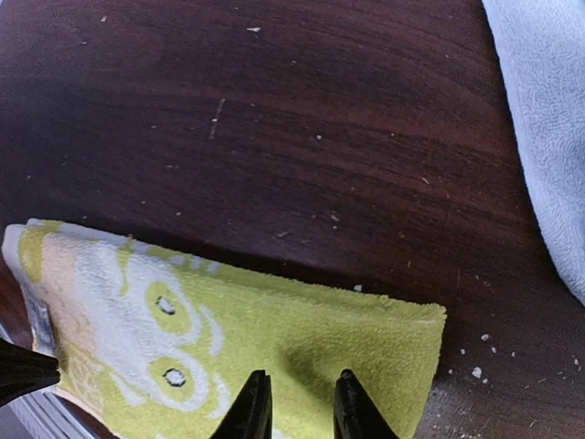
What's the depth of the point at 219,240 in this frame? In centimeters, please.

12.5 cm

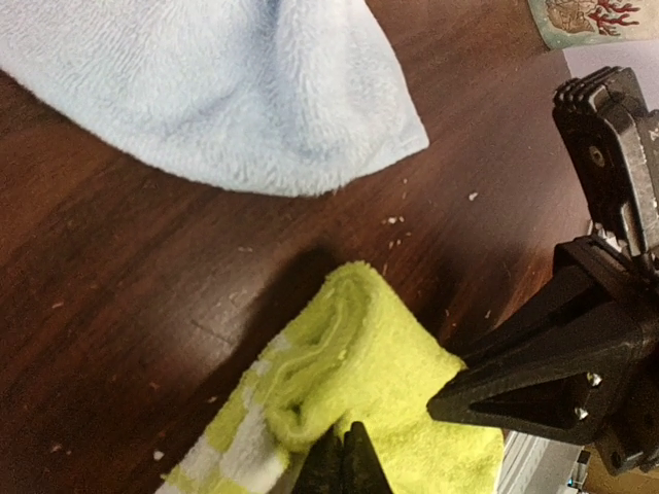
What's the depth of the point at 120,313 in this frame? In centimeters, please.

6.8 cm

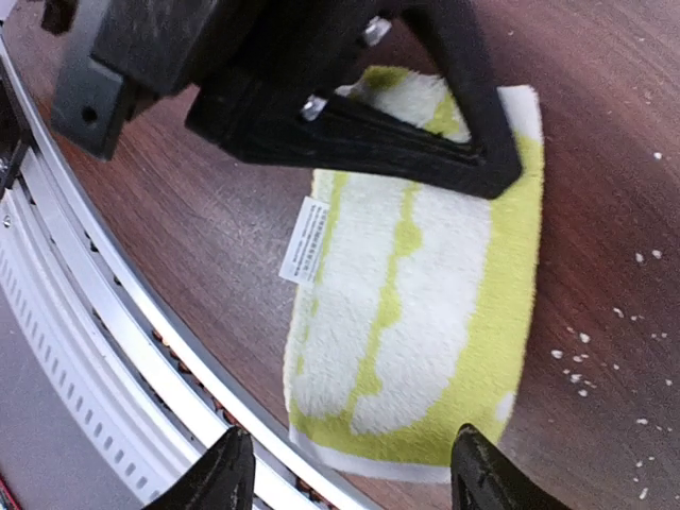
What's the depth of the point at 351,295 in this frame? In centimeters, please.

10.6 cm

